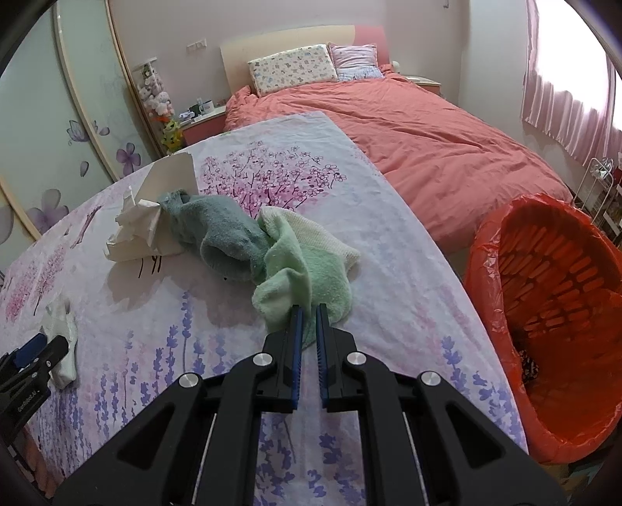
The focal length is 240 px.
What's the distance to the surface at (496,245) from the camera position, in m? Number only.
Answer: 0.145
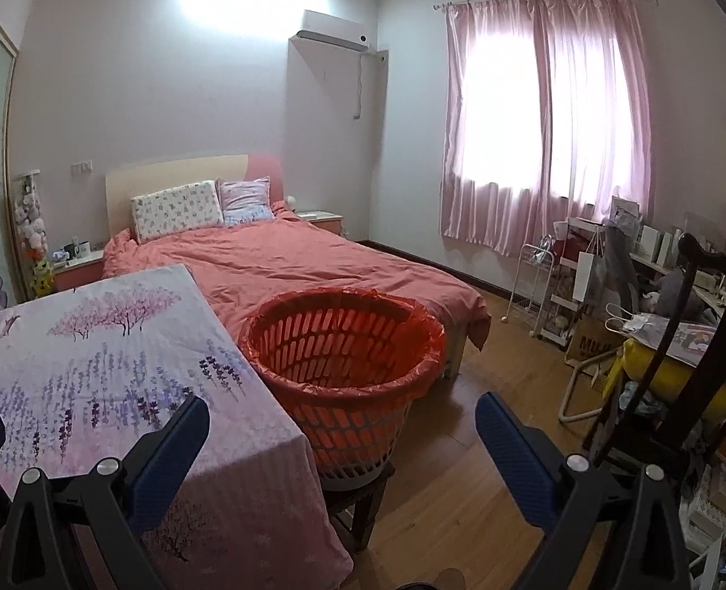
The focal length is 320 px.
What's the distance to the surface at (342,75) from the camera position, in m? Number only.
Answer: 2.684
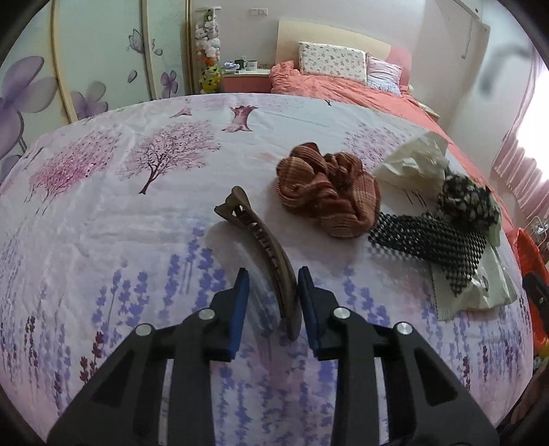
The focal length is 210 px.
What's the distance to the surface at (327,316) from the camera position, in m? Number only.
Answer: 0.077
